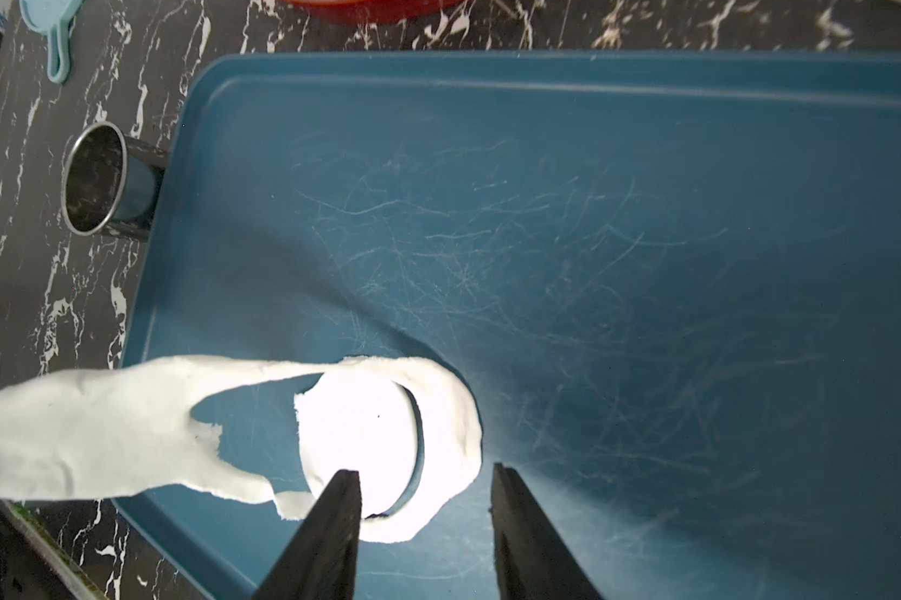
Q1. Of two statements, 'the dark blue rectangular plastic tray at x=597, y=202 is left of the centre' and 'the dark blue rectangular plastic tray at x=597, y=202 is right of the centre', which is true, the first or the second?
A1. The second.

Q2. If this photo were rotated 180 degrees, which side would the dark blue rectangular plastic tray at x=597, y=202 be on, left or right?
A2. Left.

